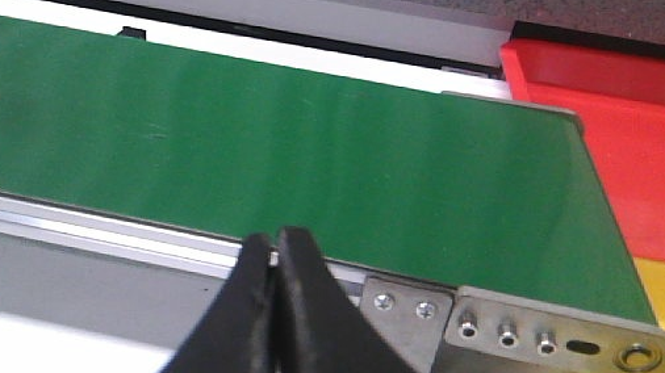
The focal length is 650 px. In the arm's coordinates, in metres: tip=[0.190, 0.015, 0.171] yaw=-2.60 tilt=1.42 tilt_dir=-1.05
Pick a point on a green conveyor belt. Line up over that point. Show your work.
Green conveyor belt: pixel (439, 187)
Going straight down, the gripper lands: below the picture
Error right in the picture ≈ 0.081 m
Error up in the picture ≈ 0.153 m
Picture right, in the arm's axes = (cos(yaw), sin(yaw)) = (cos(-2.60), sin(-2.60)) = (-0.857, -0.516)
Picture up, in the arm's axes = (-sin(yaw), cos(yaw)) = (0.516, -0.857)
Move = error right · picture right + error up · picture up = 0.081 · (-0.857, -0.516) + 0.153 · (0.516, -0.857) = (0.010, -0.173) m
New position = tip + move = (0.190, 0.015) + (0.010, -0.173) = (0.200, -0.158) m
Length of the move = √(0.010² + (-0.173)²) = 0.173 m
Lined up before moving (within 0.02 m)? 0.173 ≥ 0.02, so no
